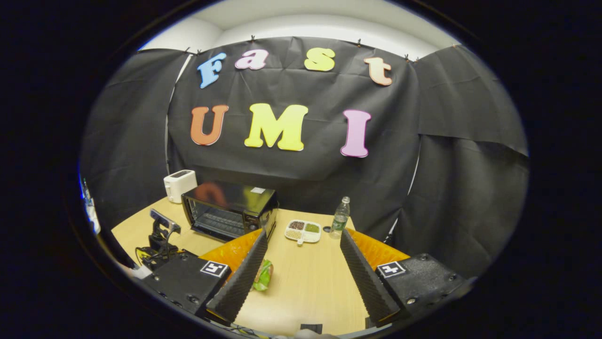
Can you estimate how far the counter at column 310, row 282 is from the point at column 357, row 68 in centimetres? around 120.6 cm
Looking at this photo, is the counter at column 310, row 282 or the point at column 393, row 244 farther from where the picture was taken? the point at column 393, row 244
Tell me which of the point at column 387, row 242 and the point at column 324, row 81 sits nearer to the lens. the point at column 324, row 81
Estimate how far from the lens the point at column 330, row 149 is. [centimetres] around 78.7 cm
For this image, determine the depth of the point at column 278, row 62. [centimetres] around 67.4 cm
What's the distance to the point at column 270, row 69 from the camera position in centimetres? around 68.8 cm
